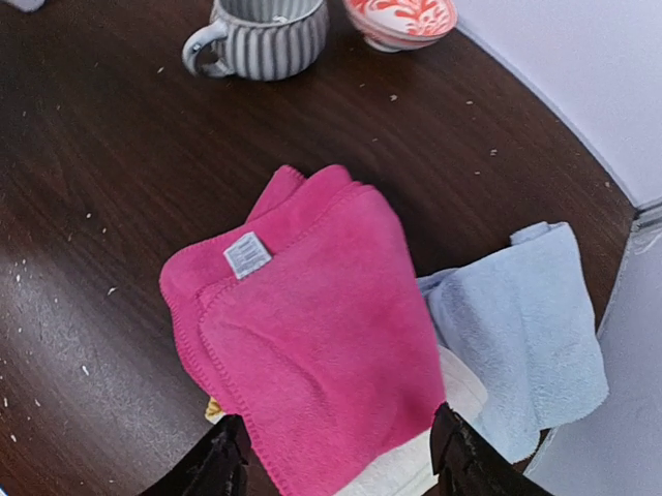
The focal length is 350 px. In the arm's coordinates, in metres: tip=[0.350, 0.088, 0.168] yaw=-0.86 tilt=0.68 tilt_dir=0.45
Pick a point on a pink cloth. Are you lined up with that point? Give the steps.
Pink cloth: at (316, 346)
Going straight down, the gripper lands at: (310, 390)
Offset right in the image ≈ 0.003 m
Offset up in the image ≈ 0.022 m
Image right, in the arm's axes = (cos(yaw), sin(yaw)) = (cos(-0.86), sin(-0.86)) = (0.652, -0.758)
Image up, in the arm's axes = (-sin(yaw), cos(yaw)) = (0.758, 0.652)
Move = offset right · image right + offset up · image up = 0.003 · (0.652, -0.758) + 0.022 · (0.758, 0.652) = (0.019, 0.012) m
Target = tip + move = (0.350, 0.088) + (0.019, 0.012) = (0.369, 0.100) m
Distance to move = √(0.019² + 0.012²) = 0.022 m
Lined up (within 0.02 m)? 0.022 ≥ 0.02, so no
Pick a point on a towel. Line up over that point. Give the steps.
Towel: at (511, 312)
Going straight down, the gripper lands at: (310, 390)
Offset right in the image ≈ 0.161 m
Offset up in the image ≈ 0.035 m
Image right, in the arm's axes = (cos(yaw), sin(yaw)) = (cos(-0.86), sin(-0.86)) = (0.652, -0.758)
Image up, in the arm's axes = (-sin(yaw), cos(yaw)) = (0.758, 0.652)
Move = offset right · image right + offset up · image up = 0.161 · (0.652, -0.758) + 0.035 · (0.758, 0.652) = (0.132, -0.099) m
Target = tip + move = (0.350, 0.088) + (0.132, -0.099) = (0.482, -0.011) m
Distance to move = √(0.132² + (-0.099)²) = 0.165 m
Lined up before the move (within 0.02 m)? 0.165 ≥ 0.02, so no
